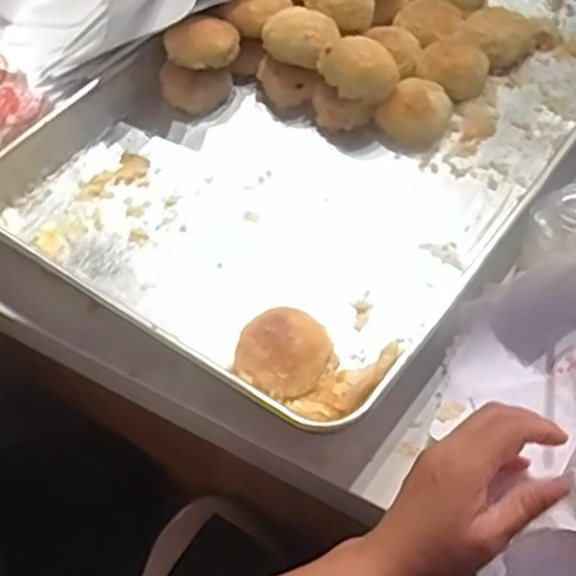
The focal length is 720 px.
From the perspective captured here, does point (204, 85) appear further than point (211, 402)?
Yes

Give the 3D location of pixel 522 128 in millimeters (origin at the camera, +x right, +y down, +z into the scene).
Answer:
(213, -144, 652)

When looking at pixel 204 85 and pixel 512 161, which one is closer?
pixel 512 161

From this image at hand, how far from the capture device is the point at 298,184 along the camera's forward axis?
64.8 cm

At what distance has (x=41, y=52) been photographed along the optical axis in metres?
0.768

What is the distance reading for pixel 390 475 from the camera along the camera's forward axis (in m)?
0.479

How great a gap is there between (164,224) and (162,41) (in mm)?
187

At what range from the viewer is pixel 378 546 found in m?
0.410

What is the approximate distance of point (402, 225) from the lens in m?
0.600

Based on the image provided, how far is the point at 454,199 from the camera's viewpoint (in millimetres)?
611

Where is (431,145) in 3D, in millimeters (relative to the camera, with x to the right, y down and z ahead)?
(129, -128, 649)

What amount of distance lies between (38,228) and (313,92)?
0.276m

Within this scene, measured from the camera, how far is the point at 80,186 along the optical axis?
26.04 inches

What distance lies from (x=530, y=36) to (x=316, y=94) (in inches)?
8.49

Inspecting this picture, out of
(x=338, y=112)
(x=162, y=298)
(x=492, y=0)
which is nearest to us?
(x=162, y=298)

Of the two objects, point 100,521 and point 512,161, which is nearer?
point 512,161

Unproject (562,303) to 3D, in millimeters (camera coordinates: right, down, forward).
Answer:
(205, 12, 531)

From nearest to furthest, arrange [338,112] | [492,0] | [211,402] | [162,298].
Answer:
[211,402] < [162,298] < [338,112] < [492,0]

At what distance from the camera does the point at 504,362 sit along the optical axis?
1.688 ft

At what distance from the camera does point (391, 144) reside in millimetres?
661

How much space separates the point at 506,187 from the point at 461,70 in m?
0.132

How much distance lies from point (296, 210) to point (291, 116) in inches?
4.73

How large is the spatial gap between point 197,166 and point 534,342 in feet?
1.108
